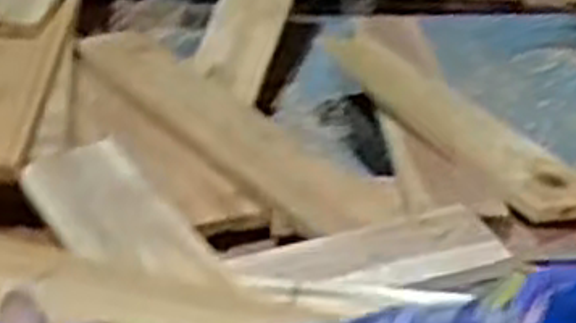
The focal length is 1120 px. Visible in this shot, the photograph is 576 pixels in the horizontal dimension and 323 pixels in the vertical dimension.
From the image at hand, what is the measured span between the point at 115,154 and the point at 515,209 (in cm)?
32.0

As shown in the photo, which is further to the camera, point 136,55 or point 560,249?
point 136,55

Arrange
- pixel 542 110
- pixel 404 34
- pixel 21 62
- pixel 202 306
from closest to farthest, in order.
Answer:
pixel 202 306
pixel 21 62
pixel 542 110
pixel 404 34

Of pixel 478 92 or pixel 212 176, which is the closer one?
pixel 212 176

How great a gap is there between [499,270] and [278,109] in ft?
1.527

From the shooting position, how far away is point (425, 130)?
106.6cm

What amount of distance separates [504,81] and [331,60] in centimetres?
18.4

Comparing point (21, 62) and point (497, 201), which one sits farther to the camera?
point (21, 62)

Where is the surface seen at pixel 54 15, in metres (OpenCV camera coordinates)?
(-0.227, -0.142, 1.080)

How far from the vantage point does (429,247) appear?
2.646 feet

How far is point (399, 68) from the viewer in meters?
1.249

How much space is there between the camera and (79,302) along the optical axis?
697 mm

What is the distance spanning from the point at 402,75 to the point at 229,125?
0.300 m

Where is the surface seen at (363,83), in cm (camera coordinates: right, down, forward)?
(8.2, -8.5, 121.3)

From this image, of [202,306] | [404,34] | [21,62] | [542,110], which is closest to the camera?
[202,306]

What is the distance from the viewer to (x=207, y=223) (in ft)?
2.974

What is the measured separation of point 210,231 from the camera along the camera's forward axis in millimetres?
908

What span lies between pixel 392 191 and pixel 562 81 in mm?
313

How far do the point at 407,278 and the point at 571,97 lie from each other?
0.462 meters

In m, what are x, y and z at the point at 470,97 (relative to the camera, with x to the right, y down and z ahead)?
(0.186, -0.065, 1.140)

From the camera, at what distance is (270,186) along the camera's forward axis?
932 millimetres

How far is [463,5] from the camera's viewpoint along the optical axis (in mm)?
2173

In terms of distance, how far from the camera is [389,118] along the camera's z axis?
1106mm
